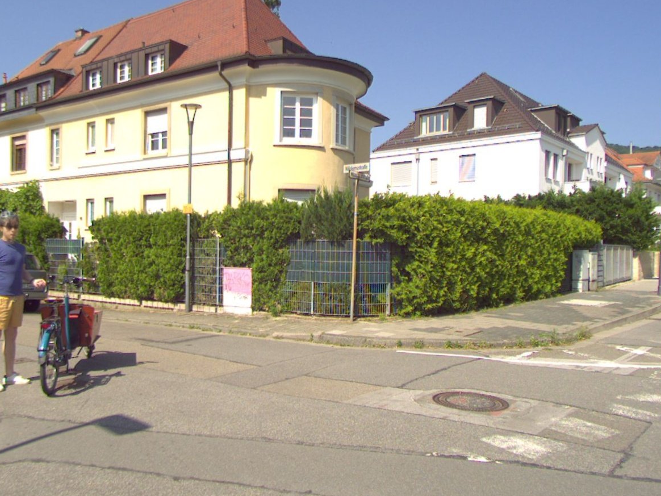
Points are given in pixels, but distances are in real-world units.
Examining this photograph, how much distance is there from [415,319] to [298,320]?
2.24 meters

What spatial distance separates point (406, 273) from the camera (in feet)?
39.2

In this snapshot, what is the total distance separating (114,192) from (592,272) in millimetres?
17748

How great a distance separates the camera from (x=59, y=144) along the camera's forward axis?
23.3 metres

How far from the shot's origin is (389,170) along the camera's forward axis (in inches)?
1637

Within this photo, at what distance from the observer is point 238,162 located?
18450mm

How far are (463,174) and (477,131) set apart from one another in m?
2.96

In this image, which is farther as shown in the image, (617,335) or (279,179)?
(279,179)

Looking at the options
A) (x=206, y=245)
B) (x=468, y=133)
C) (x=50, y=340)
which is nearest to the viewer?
(x=50, y=340)

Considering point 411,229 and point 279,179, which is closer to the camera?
point 411,229

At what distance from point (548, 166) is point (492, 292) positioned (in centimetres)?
2470

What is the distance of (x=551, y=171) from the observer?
121 ft

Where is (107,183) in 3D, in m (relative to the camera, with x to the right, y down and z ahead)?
(-8.94, -2.48, 21.73)

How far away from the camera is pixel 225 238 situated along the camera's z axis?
12063 millimetres

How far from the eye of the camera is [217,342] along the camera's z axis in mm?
8746

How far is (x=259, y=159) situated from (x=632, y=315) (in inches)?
437

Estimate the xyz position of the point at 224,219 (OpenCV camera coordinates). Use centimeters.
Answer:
(-233, -60, 1222)

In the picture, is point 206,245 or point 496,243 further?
point 496,243

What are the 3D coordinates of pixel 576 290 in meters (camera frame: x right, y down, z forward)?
(8.18, 1.36, 20.18)

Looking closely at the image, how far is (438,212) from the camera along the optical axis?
39.2 feet

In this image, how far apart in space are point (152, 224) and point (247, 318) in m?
3.76

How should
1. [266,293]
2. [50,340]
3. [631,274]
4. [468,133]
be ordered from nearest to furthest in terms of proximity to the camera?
[50,340], [266,293], [631,274], [468,133]

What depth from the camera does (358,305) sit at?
36.6ft
